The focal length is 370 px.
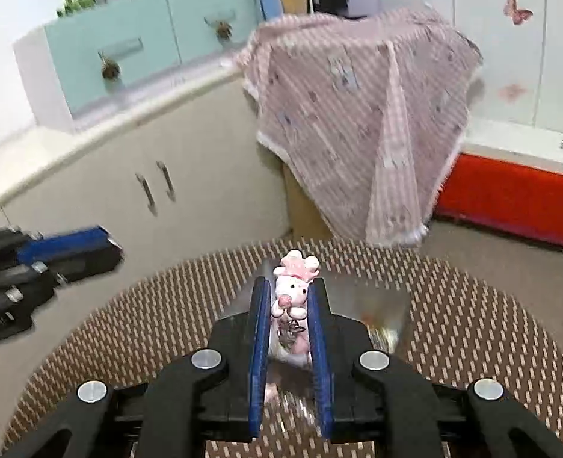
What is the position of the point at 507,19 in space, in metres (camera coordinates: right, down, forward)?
(0.893, -0.801, 1.089)

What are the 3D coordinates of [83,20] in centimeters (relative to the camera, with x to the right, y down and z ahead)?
(-48.0, -48.6, 69.5)

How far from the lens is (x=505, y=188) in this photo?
46.53 inches

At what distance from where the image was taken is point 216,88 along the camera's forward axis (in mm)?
986

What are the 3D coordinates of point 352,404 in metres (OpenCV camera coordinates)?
(0.014, 0.036, 0.068)

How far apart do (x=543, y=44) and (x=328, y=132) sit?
0.984 m

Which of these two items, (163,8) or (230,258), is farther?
(163,8)

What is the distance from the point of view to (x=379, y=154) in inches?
36.69

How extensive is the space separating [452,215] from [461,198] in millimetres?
106

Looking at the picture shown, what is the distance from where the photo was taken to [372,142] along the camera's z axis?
3.191 ft

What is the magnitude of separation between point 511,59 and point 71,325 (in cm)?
176.0

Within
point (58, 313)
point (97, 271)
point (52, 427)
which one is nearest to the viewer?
point (52, 427)

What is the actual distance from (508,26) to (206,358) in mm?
1593

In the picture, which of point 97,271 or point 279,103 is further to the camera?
point 279,103

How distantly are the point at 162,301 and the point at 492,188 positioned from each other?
124.0 centimetres

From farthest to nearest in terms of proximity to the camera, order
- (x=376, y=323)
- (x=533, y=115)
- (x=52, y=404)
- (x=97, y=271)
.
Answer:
(x=533, y=115) → (x=52, y=404) → (x=376, y=323) → (x=97, y=271)

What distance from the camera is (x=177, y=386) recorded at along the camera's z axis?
0.070m

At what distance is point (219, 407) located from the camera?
0.068m

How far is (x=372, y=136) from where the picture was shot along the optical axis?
0.961 meters

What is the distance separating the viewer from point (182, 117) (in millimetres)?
928

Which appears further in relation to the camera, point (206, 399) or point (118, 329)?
point (118, 329)

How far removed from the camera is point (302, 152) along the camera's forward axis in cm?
116.3

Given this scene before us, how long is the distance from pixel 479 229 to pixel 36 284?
1.566 meters
